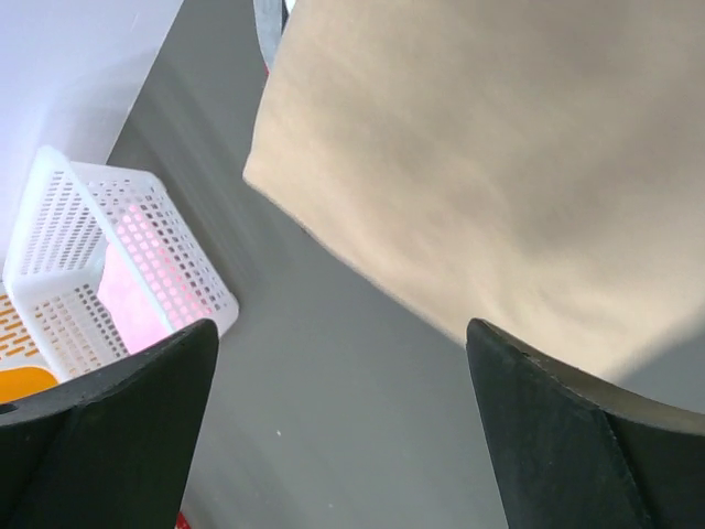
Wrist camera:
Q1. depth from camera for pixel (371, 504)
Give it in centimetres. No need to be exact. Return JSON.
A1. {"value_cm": 47}

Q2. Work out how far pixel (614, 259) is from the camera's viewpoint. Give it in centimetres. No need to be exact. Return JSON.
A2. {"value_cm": 17}

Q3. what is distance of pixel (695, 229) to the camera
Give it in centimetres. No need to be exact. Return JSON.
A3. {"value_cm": 16}

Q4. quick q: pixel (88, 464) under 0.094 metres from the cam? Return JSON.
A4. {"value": true}

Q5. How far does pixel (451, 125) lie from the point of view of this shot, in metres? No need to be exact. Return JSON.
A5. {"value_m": 0.18}

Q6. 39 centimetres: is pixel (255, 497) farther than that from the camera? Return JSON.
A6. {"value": true}

